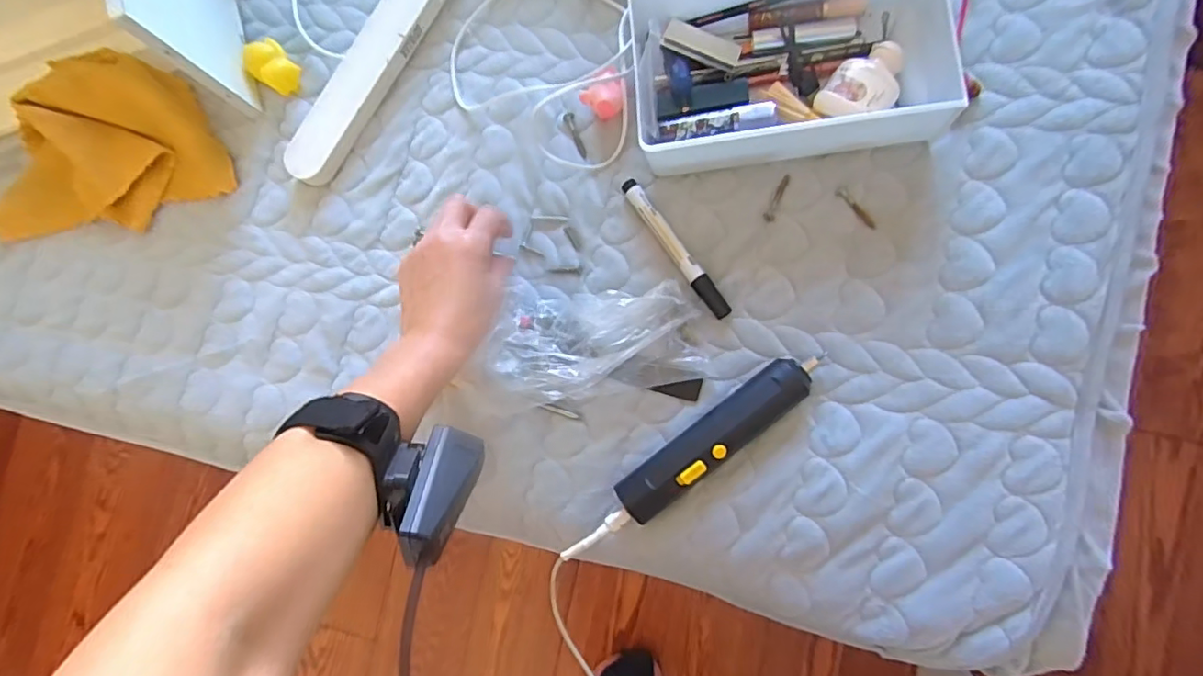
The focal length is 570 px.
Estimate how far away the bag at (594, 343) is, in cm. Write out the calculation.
Edge pixels: (481, 357), (704, 357)
Actual size parallel to the image plane ≈ 17.0 cm
Apparent size = 704 − 481 = 223 px
Distance = focal length × actual size ÷ apparent size = 570 × 17.0 ÷ 223 = 43.5 cm
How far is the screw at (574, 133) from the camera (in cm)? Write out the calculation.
Edge pixels: (568, 112), (584, 160)
Actual size parallel to the image plane ≈ 4.4 cm
Apparent size = √((584 − 568)² + (160 − 112)²) = 51 px
Distance = focal length × actual size ÷ apparent size = 570 × 4.4 ÷ 51 = 49.2 cm
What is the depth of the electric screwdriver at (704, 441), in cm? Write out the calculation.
Edge pixels: (624, 510), (814, 360)
Actual size parallel to the image plane ≈ 18.1 cm
Apparent size = √((814 − 624)² + (510 − 360)²) = 242 px
Distance = focal length × actual size ÷ apparent size = 570 × 18.1 ÷ 242 = 42.6 cm
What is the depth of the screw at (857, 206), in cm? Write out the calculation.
Edge pixels: (837, 188), (876, 228)
Actual size parallel to the image plane ≈ 4.4 cm
Apparent size = √((876 − 837)² + (228 − 188)²) = 56 px
Distance = focal length × actual size ÷ apparent size = 570 × 4.4 ÷ 56 = 44.8 cm
